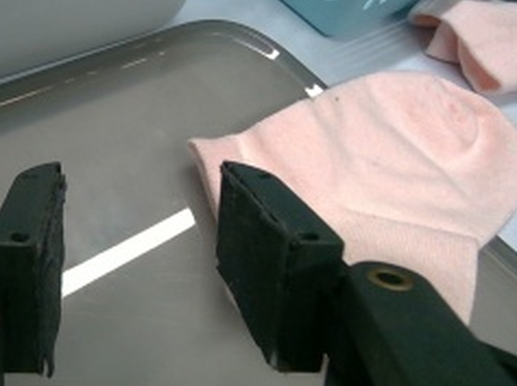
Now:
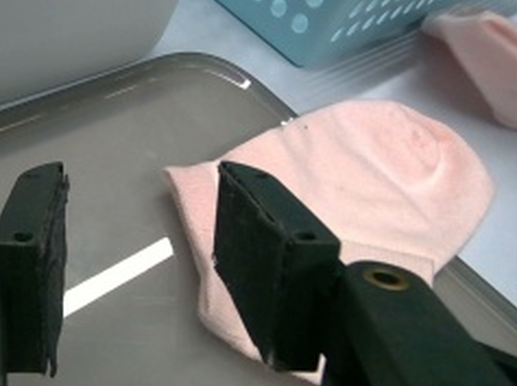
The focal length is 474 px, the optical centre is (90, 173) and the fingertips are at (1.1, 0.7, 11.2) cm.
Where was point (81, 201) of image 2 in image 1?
[102, 173]
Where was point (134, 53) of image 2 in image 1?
[154, 21]
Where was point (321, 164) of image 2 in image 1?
[354, 138]
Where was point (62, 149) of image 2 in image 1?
[81, 120]
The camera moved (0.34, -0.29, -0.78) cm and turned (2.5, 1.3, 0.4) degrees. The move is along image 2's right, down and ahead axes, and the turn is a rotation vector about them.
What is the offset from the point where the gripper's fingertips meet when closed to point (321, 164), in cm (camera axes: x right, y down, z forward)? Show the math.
In image 1: (354, 138)
Lens distortion: small
With the camera's turn undone = (354, 138) rotated by (-2.5, -1.3, -0.4) degrees = (339, 157)
Disparity in x = 339 - 321 = 18 px
Pixels from centre = 339 - 90 = 249 px
Depth = (focal length * move right - pixels from centre * move ahead) / disparity = (474 * 0.34 - 249 * (-0.78)) / 18 = (161.16 - (-194.22)) / 18 = 355.38 / 18 = 19.7 cm
Right of the camera = (x - centre x) * depth / focal length = (321 - 90) * 19.7 / 474 = 9.6 cm
Down from the camera = (y - centre y) * depth / focal length = (164 - 173) * 19.7 / 474 = -0.4 cm
From the fingertips = (right, down, depth) - fingertips = (9.6, -0.4, 19.7) - (1.1, 0.7, 11.2) = (8.5, -1.1, 8.5) cm
Between the fingers? no
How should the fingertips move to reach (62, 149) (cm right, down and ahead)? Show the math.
In image 1: (81, 120)
Lens distortion: small
With the camera's turn undone = (81, 120) rotated by (-2.5, -1.3, -0.4) degrees = (70, 141)
Disparity in x = 70 - 62 = 8 px, too small to triangulate
Depth ~ 18.7 cm
Right of the camera = (x - centre x) * depth / focal length = (62 - 90) * 18.7 / 474 = -1.1 cm
Down from the camera = (y - centre y) * depth / focal length = (149 - 173) * 18.7 / 474 = -0.9 cm
From the fingertips = (right, down, depth) - fingertips = (-1.1, -0.9, 18.7) - (1.1, 0.7, 11.2) = (-2.2, -1.6, 7.5) cm
Between the fingers? no
